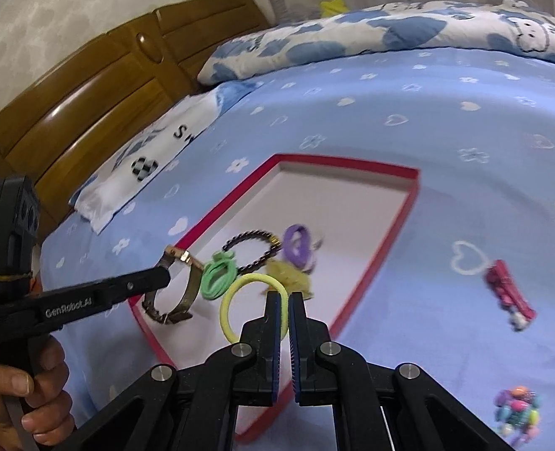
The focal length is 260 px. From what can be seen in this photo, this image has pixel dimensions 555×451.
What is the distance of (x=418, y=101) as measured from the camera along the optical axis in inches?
14.69

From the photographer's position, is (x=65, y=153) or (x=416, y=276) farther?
(x=65, y=153)

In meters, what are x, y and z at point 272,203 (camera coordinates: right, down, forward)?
(-0.006, -0.028, 0.329)

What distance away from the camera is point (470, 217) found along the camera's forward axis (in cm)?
19.7

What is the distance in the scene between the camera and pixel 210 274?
0.849 ft

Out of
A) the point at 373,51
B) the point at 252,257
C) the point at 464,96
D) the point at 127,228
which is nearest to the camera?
the point at 252,257

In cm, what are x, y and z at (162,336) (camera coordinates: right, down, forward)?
(-12.1, 11.7, 23.4)

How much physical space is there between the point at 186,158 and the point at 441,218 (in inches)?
22.43

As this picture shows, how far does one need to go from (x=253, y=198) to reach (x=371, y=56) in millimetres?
665

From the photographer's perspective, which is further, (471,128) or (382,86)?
(382,86)

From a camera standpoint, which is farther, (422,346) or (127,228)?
(127,228)

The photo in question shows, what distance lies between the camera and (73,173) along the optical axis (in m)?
0.733

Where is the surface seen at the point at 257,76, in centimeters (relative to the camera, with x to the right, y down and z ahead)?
(-8.5, -62.0, 93.8)

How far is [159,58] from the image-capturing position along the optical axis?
902mm

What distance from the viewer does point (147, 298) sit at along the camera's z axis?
0.625 ft

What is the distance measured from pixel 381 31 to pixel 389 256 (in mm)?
835

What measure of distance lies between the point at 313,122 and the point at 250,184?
199 millimetres

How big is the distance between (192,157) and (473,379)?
64.0 cm

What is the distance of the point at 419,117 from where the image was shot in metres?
0.339

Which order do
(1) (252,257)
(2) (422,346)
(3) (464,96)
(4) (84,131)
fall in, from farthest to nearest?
(4) (84,131)
(3) (464,96)
(1) (252,257)
(2) (422,346)

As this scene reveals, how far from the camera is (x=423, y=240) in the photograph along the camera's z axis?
0.206m

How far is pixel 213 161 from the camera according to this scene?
508mm

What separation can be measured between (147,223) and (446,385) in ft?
1.604
